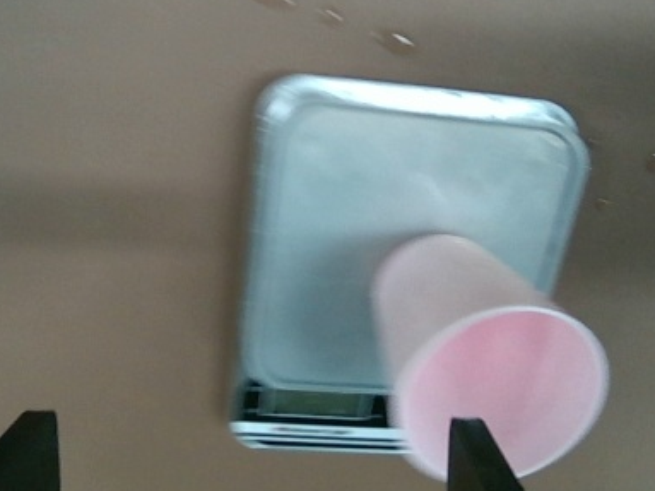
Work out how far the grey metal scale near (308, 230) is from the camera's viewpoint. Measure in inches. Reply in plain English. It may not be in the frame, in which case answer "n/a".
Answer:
From the lens, the grey metal scale near (308, 230) is about 11.6 inches away.
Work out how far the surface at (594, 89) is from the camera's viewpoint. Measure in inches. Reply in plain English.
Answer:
The distance between the lens and the surface at (594, 89) is 12.7 inches.
